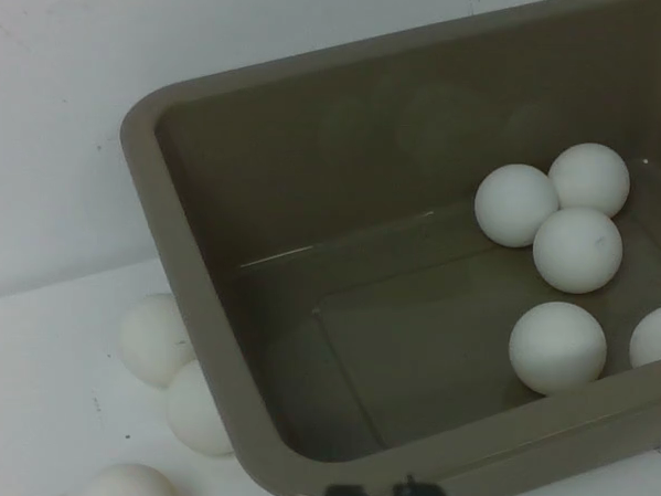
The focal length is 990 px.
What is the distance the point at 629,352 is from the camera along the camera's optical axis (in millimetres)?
420

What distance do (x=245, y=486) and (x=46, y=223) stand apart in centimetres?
16.2

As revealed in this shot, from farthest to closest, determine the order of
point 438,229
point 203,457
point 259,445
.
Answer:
point 438,229, point 203,457, point 259,445

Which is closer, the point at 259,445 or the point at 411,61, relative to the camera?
the point at 259,445

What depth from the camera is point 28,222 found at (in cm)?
46.7

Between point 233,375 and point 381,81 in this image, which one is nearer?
point 233,375

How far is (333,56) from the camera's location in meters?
0.436

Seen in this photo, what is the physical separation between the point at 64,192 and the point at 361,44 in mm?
151

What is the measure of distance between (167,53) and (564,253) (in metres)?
0.197

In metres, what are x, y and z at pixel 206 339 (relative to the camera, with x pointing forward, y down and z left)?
(0.336, 0.031, 0.042)

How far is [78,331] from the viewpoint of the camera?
0.464 meters

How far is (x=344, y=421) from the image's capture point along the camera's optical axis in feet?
1.365

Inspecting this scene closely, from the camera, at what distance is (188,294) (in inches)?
13.79

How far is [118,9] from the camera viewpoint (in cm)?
41.4

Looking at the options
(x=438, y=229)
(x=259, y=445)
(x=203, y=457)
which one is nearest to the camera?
(x=259, y=445)

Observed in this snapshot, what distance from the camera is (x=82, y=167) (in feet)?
1.501

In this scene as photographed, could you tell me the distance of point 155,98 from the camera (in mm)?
419

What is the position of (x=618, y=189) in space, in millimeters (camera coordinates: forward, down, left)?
(486, -29, -141)

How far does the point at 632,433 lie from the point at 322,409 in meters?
0.127

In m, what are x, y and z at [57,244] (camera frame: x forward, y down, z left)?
(0.481, -0.001, 0.130)

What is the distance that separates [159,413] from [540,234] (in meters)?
0.193

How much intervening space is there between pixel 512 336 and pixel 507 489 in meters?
0.073
